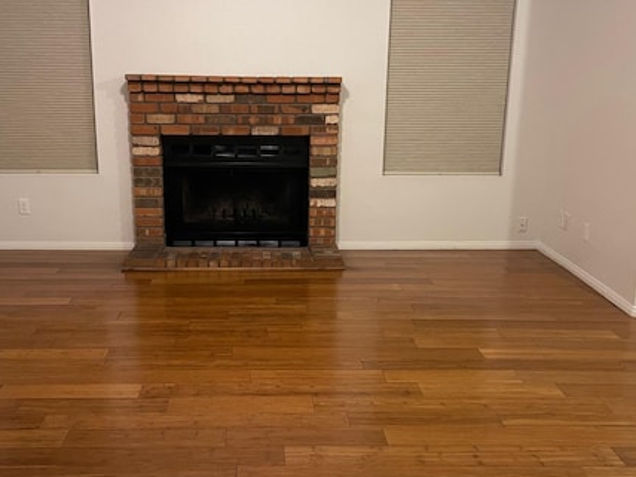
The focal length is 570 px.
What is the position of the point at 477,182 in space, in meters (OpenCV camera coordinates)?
(1.21, -0.44, 4.54)

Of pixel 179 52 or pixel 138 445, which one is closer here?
pixel 138 445

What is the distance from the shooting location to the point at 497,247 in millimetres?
4663

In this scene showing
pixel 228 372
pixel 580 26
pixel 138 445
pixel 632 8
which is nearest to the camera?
pixel 138 445

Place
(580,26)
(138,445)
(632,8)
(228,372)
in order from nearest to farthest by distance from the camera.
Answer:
(138,445)
(228,372)
(632,8)
(580,26)

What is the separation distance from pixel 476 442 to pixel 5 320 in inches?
95.3

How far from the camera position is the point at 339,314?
10.6ft

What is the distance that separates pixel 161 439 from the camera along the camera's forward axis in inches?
80.1

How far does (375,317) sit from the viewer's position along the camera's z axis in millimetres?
3215

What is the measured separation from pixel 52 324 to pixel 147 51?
2.15 m

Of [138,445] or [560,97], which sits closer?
[138,445]

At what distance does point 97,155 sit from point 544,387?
333 centimetres

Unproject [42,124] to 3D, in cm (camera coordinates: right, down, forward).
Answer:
(-207, -86, 409)

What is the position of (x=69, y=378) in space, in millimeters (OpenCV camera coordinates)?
(-1085, 608, 2409)

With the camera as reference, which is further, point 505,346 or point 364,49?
point 364,49

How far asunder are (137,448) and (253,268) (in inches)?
81.5

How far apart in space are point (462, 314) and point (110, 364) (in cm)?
192

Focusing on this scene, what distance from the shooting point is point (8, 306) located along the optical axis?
124 inches

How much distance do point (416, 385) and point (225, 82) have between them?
252 centimetres

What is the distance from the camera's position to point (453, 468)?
6.53 feet

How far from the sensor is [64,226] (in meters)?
4.26

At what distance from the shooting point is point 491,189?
4.57 m

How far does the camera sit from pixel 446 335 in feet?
9.96
